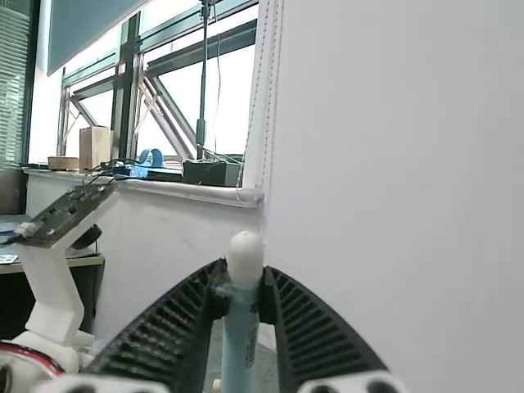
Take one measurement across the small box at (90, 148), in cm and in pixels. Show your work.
True span ≈ 12.3 cm
Endpoints: (79, 148), (110, 148)
Span in the image = 110 - 79 = 31 px
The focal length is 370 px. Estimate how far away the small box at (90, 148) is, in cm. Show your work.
Distance from the camera = focal length × true span / span in the image = 370 × 12.3 / 31 = 146.8 cm
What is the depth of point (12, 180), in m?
2.003
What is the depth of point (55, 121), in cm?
212.3
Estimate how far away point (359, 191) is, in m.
0.530
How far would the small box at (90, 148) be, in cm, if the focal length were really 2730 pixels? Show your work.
Distance from the camera = focal length × true span / span in the image = 2730 × 12.3 / 31 = 1083.2 cm
